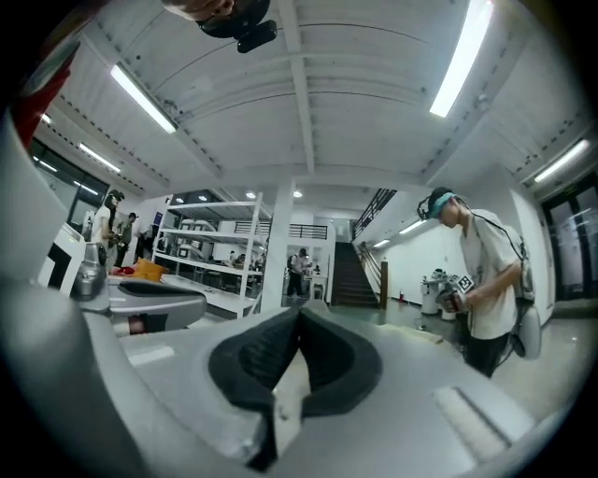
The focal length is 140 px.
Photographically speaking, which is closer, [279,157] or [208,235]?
[208,235]

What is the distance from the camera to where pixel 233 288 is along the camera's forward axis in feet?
7.53

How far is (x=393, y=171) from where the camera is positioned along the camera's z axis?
2.15m

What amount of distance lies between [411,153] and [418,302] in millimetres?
3955

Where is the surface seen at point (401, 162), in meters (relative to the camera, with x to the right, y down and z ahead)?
(1.725, -1.278, 1.918)

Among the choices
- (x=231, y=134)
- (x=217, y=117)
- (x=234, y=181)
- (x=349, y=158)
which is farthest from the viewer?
(x=234, y=181)

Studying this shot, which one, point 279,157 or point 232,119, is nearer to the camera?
point 232,119

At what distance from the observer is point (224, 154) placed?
218.0cm

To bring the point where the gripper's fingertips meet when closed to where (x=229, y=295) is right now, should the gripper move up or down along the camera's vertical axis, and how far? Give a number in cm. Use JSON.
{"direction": "down", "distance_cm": 81.5}

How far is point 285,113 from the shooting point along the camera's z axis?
4.722 ft

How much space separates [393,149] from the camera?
1712mm

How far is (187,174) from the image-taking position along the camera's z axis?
2.67 metres

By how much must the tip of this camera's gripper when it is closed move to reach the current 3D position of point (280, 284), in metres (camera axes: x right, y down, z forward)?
(-0.267, 0.613, 1.835)

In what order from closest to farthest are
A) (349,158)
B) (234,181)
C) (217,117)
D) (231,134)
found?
(217,117)
(231,134)
(349,158)
(234,181)

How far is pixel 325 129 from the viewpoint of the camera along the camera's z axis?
162.8cm

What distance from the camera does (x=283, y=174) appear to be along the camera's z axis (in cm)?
241.7

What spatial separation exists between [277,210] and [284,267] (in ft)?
2.99

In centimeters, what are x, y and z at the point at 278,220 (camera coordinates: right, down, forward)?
(-33.2, -26.9, 218.6)

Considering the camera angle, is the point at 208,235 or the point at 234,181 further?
the point at 234,181

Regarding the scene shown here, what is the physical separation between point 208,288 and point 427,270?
505.0 cm

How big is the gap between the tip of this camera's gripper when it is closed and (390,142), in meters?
2.47

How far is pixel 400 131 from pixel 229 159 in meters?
2.86

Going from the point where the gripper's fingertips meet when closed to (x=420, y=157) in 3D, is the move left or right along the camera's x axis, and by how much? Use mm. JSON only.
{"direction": "right", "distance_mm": 1959}

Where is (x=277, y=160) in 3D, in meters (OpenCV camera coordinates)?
(-0.396, -1.404, 2.328)

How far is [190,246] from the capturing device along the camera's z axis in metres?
1.97

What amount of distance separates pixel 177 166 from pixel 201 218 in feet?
4.82

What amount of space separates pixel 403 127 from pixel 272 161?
213.8 cm
